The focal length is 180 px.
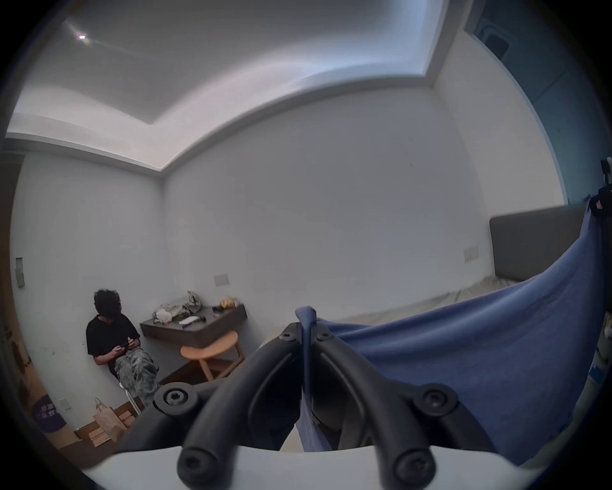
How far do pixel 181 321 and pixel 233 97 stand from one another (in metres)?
2.181

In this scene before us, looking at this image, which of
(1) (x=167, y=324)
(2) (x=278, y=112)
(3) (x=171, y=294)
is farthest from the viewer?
(3) (x=171, y=294)

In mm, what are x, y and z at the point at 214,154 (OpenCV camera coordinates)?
(-928, -927, 1544)

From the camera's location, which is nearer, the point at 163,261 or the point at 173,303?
the point at 173,303

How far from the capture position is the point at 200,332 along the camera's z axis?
0.967 m

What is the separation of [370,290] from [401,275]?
266 mm

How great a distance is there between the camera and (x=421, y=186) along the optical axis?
1163 mm

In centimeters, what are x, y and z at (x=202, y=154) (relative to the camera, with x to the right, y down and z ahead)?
(-111.4, -97.9, 158.2)

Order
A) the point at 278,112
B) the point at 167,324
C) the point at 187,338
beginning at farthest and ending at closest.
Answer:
the point at 278,112, the point at 167,324, the point at 187,338

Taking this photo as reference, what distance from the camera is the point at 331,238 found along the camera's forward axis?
1.332 m

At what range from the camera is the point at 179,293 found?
1710 millimetres

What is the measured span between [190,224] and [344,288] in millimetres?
1620

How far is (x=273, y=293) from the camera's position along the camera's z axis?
4.750 feet

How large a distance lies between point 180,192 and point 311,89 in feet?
5.586

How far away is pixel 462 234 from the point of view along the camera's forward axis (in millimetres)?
1092

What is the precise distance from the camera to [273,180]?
1417 mm

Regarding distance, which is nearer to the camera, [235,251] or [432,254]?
[432,254]

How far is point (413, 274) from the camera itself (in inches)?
47.29

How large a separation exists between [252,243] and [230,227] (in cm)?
27.2

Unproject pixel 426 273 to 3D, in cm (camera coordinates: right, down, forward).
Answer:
(91.6, 21.0, 117.8)

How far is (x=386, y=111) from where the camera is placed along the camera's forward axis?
3.866 feet

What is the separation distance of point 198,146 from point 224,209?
78.6cm

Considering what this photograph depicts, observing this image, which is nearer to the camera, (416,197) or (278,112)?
(416,197)
